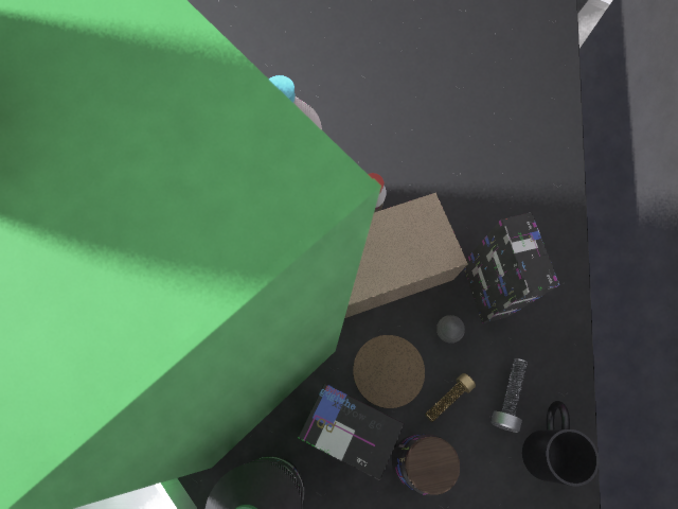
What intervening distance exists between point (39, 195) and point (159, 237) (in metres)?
0.061

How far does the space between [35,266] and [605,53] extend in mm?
1183

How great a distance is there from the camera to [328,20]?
3.163 ft

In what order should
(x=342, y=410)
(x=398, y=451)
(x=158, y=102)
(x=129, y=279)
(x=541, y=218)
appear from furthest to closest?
(x=541, y=218)
(x=398, y=451)
(x=342, y=410)
(x=158, y=102)
(x=129, y=279)

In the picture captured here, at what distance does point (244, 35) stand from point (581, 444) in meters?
0.816

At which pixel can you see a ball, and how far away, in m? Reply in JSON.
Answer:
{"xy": [450, 329], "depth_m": 0.761}

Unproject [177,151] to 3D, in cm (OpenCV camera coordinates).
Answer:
(-8.0, -5.1, 27.1)

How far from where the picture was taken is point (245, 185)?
0.877 ft

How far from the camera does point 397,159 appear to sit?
0.884 m

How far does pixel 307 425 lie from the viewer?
0.594 meters

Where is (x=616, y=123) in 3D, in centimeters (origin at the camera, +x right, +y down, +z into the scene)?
(52.6, -24.9, 104.6)

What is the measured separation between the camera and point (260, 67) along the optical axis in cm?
92.7

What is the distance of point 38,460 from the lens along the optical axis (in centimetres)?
22.4

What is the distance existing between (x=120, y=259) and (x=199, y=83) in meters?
0.100

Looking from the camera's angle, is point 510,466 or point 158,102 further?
point 510,466

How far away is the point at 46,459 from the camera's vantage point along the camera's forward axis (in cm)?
22.4

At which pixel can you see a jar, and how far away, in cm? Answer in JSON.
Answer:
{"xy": [426, 463], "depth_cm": 63.9}

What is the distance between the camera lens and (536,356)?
794 millimetres

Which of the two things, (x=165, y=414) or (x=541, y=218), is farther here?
(x=541, y=218)

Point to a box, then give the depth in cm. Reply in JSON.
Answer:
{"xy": [351, 431], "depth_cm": 59.5}
